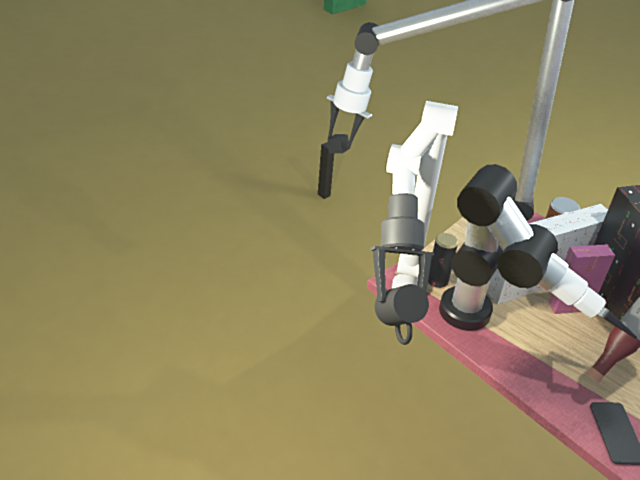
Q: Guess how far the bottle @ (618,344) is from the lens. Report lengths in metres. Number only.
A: 1.40
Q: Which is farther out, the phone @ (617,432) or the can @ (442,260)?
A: can
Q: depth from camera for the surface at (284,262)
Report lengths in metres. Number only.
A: 2.67
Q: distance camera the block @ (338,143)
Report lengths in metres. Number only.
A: 1.78
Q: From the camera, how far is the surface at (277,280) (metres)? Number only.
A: 2.59
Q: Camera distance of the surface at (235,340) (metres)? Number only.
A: 2.36
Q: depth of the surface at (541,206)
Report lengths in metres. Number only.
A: 3.05
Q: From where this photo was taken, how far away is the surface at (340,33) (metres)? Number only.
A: 4.29
